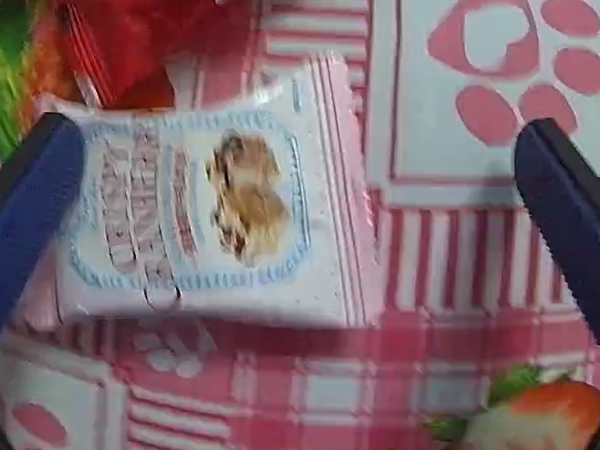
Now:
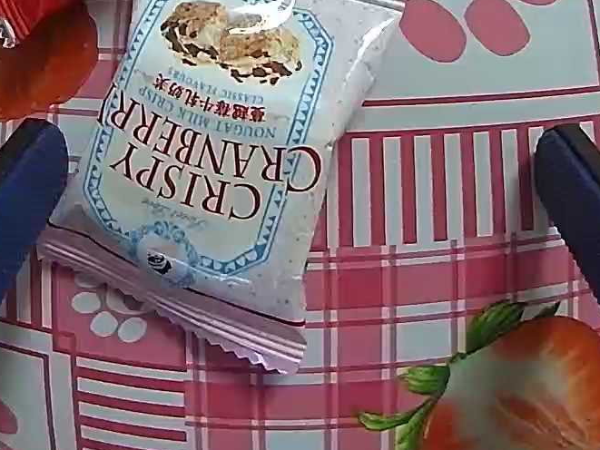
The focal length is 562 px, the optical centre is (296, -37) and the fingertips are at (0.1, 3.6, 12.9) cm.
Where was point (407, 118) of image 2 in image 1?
[456, 196]
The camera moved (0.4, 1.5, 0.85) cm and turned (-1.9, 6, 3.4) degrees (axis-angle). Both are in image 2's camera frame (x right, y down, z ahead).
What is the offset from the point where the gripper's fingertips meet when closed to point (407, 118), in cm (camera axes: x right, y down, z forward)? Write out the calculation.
In image 1: (456, 196)
Lens distortion: too large to triangulate
Depth ~ 11.5 cm
Right of the camera ~ 2.4 cm
Down from the camera ~ 3.3 cm
From the fingertips = (right, down, depth) - fingertips = (2.4, 3.3, 11.5) - (0.1, 3.6, 12.9) = (2.3, -0.3, -1.4) cm
Is that point where the fingertips would close? maybe
